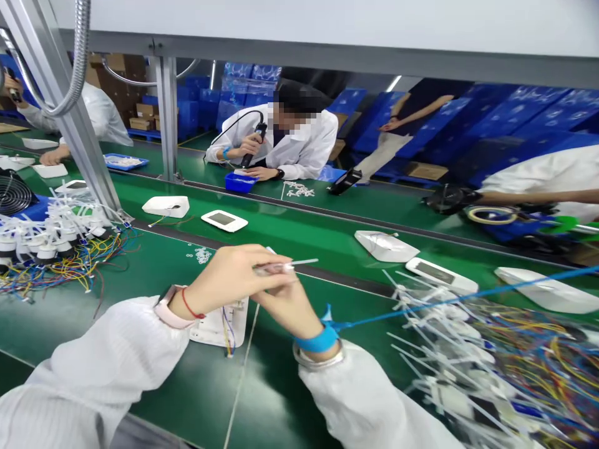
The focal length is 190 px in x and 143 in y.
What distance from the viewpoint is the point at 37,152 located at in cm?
53.2

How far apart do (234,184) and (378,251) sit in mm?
509

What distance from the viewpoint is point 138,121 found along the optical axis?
2.68m

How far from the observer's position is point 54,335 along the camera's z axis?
17.7 cm

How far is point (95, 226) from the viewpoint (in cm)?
30.6

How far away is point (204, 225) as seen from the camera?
0.52 meters

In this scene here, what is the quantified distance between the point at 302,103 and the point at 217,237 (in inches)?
21.68

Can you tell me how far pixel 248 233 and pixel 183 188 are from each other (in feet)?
1.47

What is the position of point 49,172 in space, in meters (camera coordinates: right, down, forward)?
(-0.892, -0.273, 0.416)

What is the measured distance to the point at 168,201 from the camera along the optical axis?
1.668 ft

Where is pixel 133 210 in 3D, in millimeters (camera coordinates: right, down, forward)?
(-503, -61, 477)

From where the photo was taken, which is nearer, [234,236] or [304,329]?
[304,329]

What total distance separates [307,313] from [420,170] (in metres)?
5.53

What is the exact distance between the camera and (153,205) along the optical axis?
0.47 metres

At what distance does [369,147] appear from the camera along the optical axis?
17.711ft

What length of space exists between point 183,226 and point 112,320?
1.333ft

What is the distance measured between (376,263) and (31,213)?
91.7 cm

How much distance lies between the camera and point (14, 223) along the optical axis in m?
0.18

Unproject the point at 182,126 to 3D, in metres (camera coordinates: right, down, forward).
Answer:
(-1.943, -2.358, 2.976)
